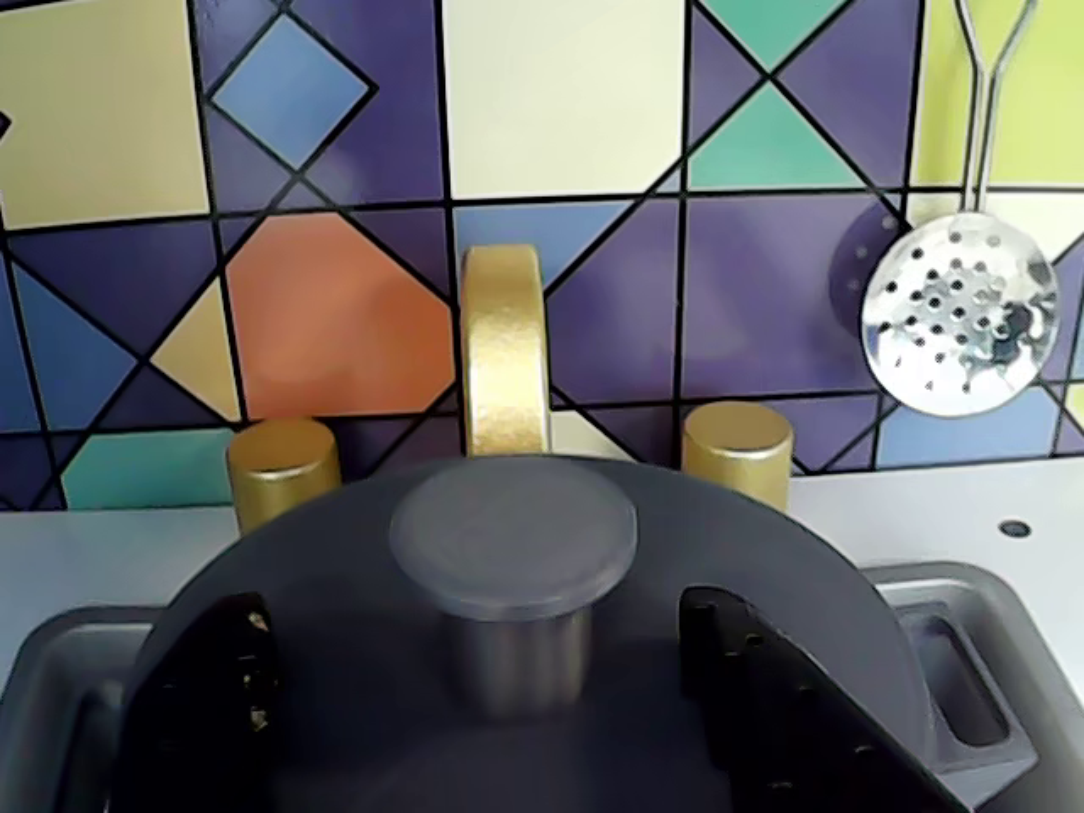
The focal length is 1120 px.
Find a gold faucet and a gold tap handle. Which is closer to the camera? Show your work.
Gold faucet: at (503, 346), depth ≈ 21.7 cm
Gold tap handle: at (283, 476), depth ≈ 26.8 cm
Comparison: 21.7 < 26.8
Closer to the camera: gold faucet
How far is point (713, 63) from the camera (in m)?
0.263
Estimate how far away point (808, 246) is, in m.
0.287
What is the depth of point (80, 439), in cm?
30.5
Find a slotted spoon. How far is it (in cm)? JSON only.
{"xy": [959, 314], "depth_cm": 28.2}
